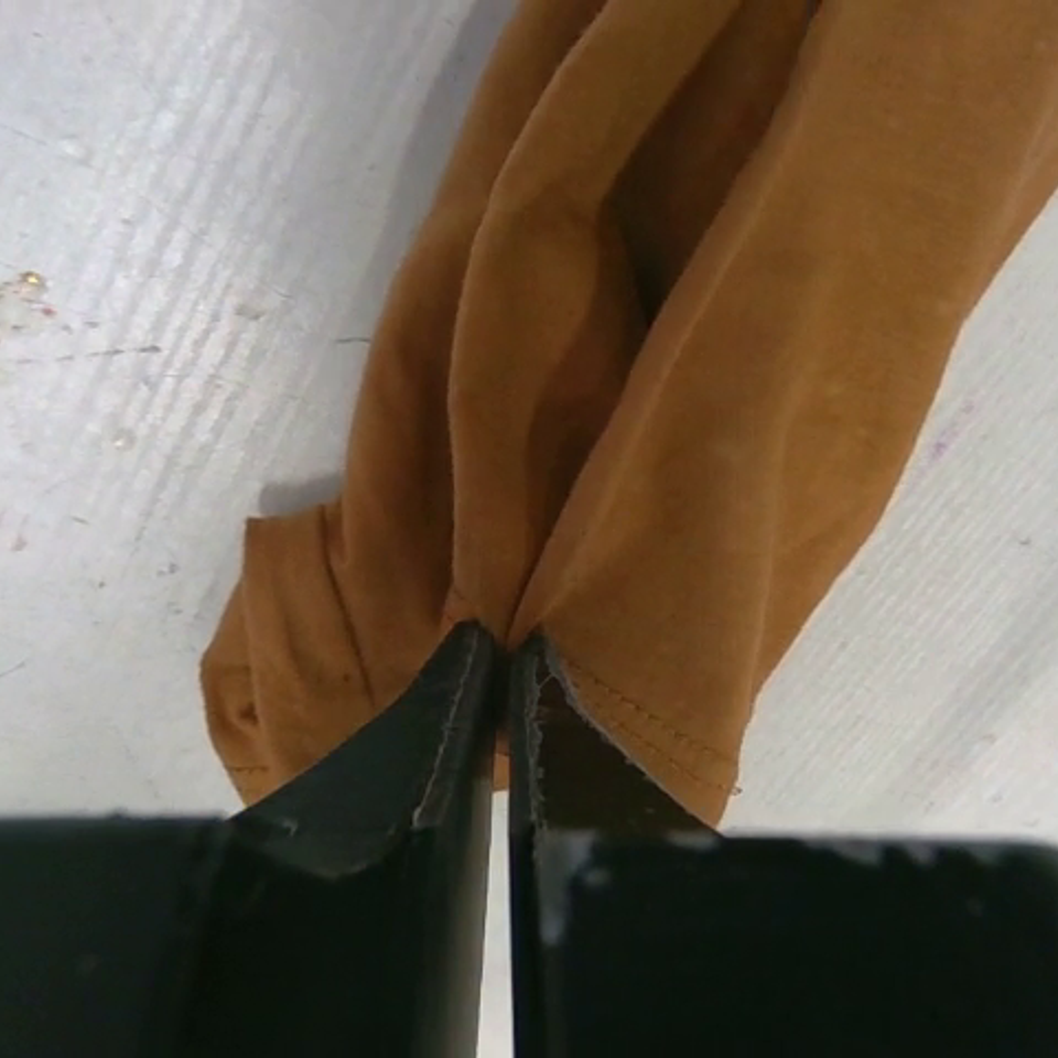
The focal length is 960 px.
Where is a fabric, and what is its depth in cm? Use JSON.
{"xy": [752, 175], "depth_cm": 14.0}
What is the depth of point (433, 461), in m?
0.155
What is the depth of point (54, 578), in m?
0.170
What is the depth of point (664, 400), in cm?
14.3
